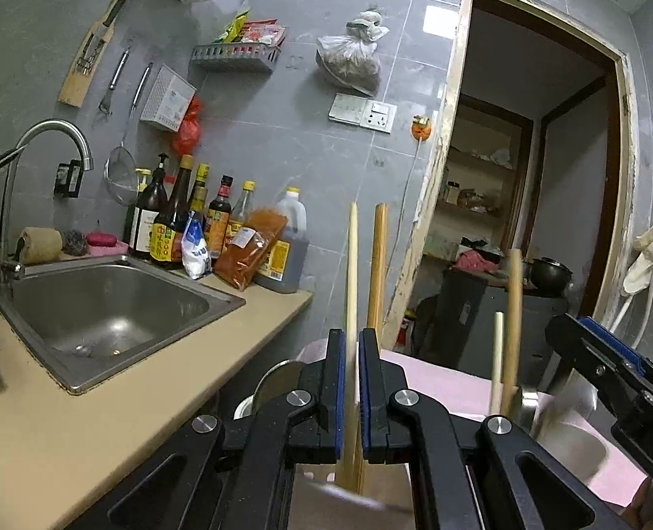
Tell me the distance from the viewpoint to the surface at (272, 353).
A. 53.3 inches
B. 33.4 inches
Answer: B
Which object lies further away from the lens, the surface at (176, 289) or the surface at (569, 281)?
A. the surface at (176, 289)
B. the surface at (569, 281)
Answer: B
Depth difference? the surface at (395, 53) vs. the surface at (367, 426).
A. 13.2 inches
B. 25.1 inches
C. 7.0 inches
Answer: B
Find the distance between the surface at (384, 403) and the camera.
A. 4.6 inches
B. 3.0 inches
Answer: B
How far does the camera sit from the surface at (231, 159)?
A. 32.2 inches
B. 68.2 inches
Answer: A
